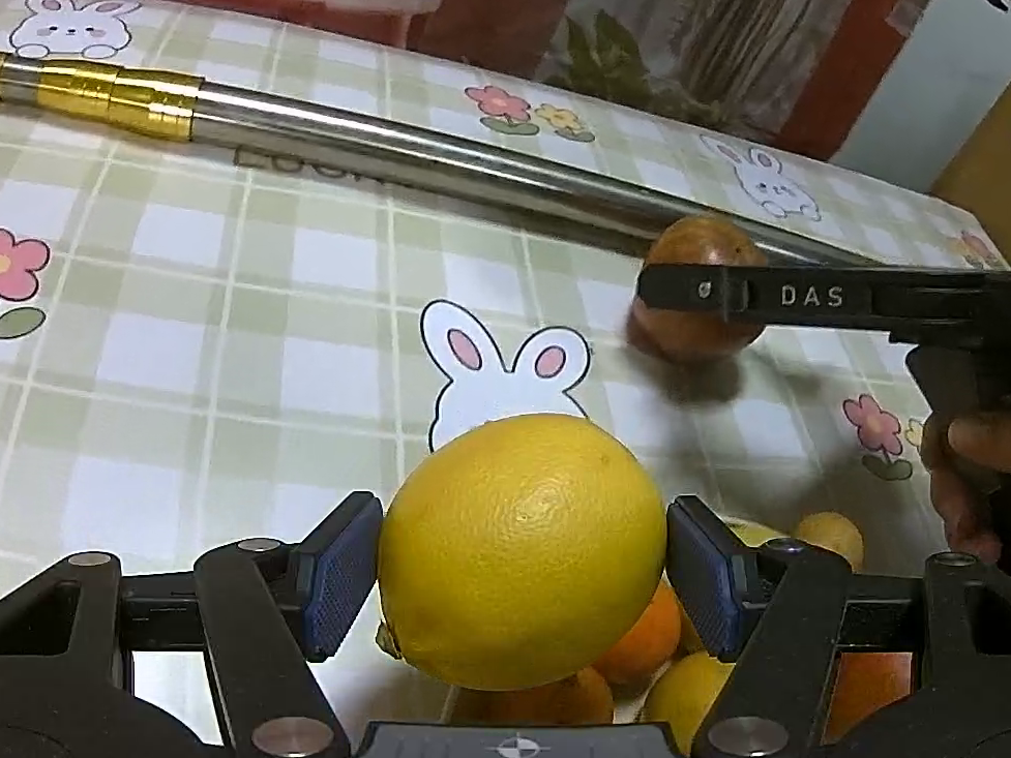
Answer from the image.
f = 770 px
What's the grasp width for the large yellow citrus fruit at (522, 549)? Reply in plain English. Probably around 5.1 centimeters.
Of the large yellow citrus fruit at (522, 549) and the checked tablecloth at (121, 353), which has the smaller depth? Reply in plain English. The large yellow citrus fruit.
